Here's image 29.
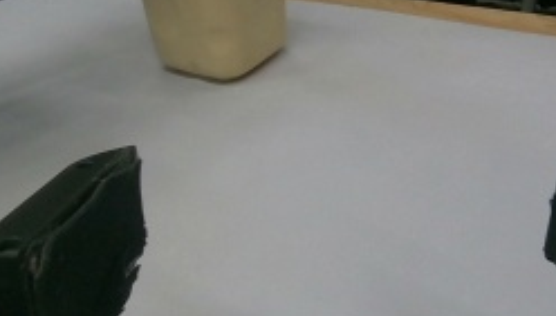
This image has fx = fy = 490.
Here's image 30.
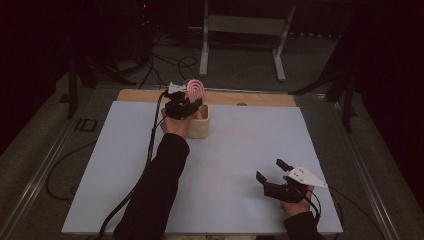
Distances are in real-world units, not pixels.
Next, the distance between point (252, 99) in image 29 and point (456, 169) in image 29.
0.143m

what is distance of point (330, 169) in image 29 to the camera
About 0.262m from the camera.

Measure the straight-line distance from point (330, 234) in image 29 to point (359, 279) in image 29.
About 0.028m apart.

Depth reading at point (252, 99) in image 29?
Depth: 0.330m.

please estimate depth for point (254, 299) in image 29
Approximately 0.198m.

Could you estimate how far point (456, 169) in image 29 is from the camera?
I'd say 0.251m.

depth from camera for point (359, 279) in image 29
Estimated at 0.201m.

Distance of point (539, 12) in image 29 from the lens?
It's 1.547m away.

